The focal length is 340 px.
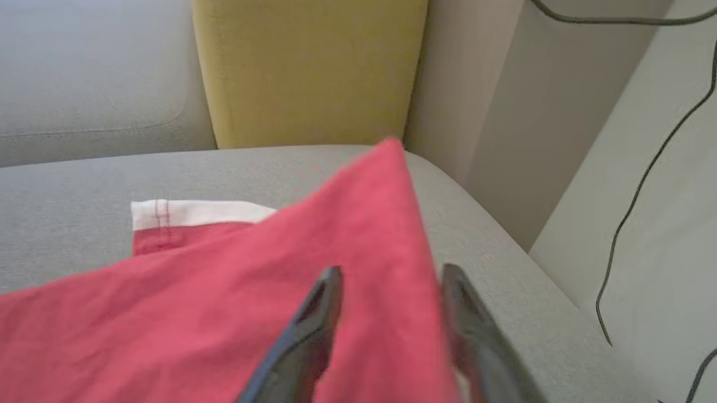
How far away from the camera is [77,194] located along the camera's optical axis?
331 mm

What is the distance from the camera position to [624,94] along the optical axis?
47.5cm

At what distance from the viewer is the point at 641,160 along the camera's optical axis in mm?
455

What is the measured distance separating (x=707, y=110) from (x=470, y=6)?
31.6 cm

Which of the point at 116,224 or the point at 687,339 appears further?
the point at 687,339

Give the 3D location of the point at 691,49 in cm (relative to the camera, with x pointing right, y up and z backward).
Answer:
(40.5, 18.9, -39.0)

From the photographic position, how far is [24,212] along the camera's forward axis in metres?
0.303

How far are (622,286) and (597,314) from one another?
0.228 feet

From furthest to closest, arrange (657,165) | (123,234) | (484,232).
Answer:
1. (657,165)
2. (484,232)
3. (123,234)

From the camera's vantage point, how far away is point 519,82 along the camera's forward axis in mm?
425

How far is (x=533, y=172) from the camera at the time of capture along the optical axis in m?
0.522

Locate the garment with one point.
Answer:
[153,343]

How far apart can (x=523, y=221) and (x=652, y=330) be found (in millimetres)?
256

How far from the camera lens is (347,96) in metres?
0.527

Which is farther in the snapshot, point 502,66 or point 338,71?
point 338,71

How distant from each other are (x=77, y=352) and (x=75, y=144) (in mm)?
418

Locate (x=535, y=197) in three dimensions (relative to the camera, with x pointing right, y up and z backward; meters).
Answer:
(0.304, 0.007, -0.562)

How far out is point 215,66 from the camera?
49.0cm
